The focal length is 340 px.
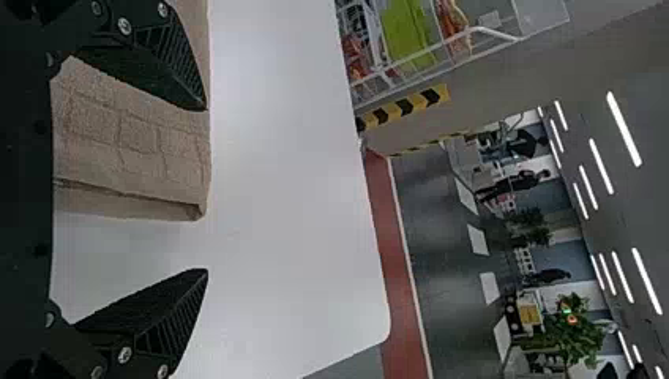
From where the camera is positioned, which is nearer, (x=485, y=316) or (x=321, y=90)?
(x=321, y=90)

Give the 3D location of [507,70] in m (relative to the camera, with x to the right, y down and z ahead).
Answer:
(1.050, -0.738, 2.134)

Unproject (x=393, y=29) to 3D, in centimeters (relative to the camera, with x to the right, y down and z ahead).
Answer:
(28.3, -83.3, 179.0)

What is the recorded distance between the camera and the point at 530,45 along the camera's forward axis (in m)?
2.034

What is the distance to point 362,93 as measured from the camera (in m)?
2.012

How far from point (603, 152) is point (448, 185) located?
3.372 metres

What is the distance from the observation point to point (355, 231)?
1.795ft

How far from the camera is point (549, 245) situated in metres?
11.273

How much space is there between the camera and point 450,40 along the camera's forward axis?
5.226 ft

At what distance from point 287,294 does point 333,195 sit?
189mm

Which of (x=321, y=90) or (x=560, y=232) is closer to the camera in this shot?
(x=321, y=90)

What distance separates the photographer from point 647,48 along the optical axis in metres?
2.106

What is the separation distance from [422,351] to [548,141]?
31.458ft

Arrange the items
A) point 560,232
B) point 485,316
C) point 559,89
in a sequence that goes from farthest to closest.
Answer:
point 560,232 → point 485,316 → point 559,89

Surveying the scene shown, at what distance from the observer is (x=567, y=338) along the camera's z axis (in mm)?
7238

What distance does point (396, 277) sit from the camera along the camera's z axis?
278.5 cm

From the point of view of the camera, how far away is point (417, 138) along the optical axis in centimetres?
293.4

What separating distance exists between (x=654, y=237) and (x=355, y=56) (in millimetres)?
6301

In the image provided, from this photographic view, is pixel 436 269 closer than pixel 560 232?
Yes

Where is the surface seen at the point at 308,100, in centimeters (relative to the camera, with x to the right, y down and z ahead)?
(-4.9, -13.8, 54.0)

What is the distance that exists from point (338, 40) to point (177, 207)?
0.575 m

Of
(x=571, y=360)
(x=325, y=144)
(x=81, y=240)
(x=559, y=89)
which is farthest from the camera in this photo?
(x=571, y=360)

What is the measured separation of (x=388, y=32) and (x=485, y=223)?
7897 millimetres
